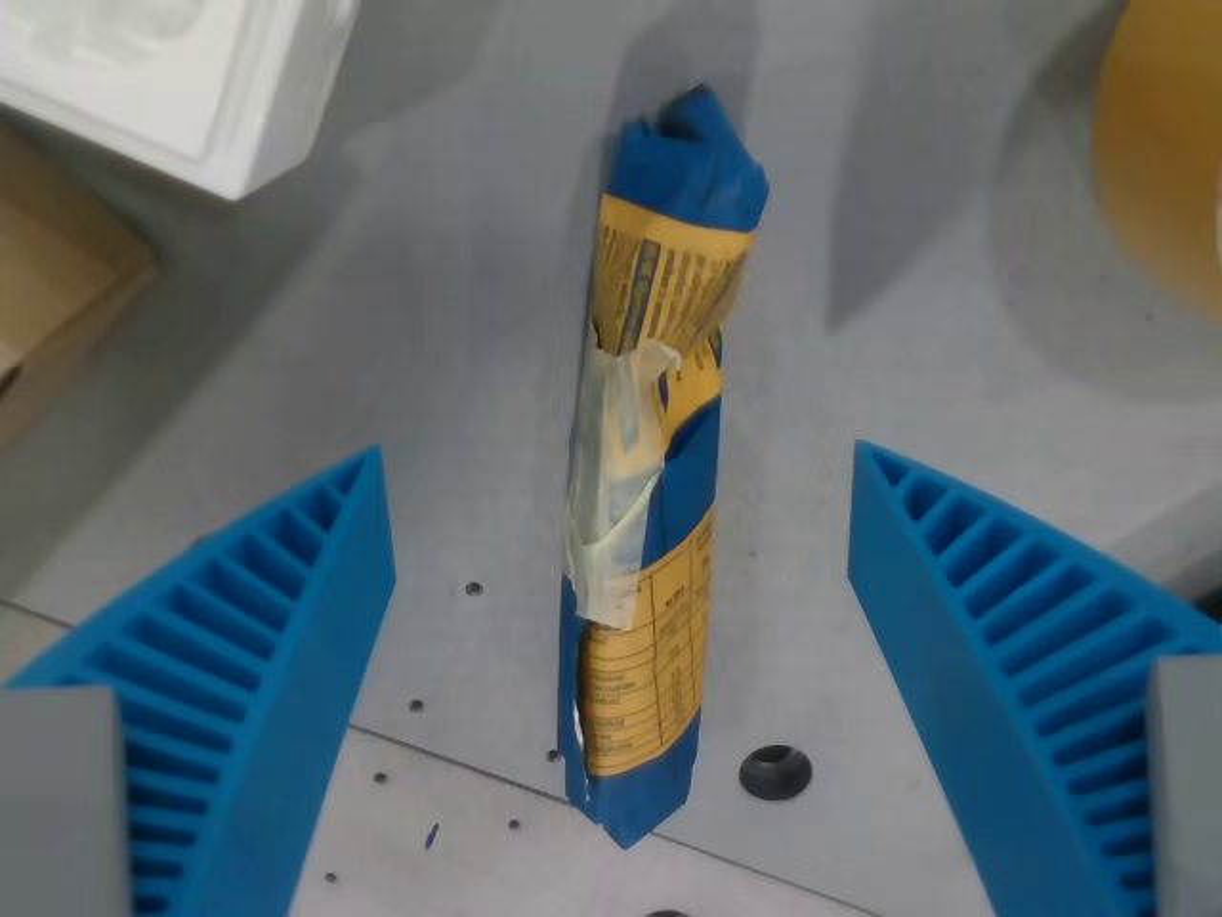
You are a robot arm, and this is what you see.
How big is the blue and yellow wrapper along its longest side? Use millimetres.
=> The physical length of the blue and yellow wrapper comes to roughly 150 millimeters.
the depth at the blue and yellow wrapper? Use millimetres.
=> The range from the camera to the blue and yellow wrapper is 190 millimeters.
